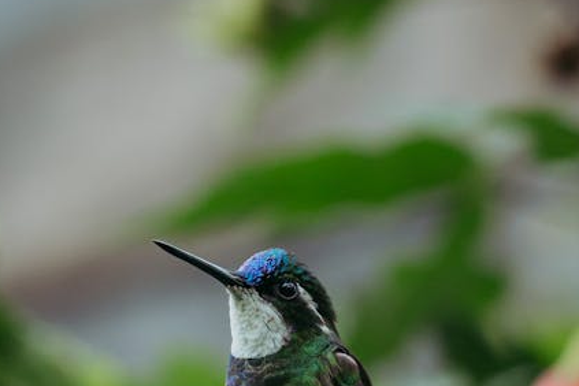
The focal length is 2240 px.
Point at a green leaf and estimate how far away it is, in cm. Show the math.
Location: (331, 181)
Opposite edges: (171, 221), (471, 156)
Size in the image = √((471 − 171)² + (221 − 156)²) = 307 px
Actual size ≈ 8.2 cm
Distance = focal length × actual size ÷ size in the image = 2240 × 8.2 ÷ 307 = 59.8 cm
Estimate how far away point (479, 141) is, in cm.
62.3
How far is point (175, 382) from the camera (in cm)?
69.6
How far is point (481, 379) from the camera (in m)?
0.579
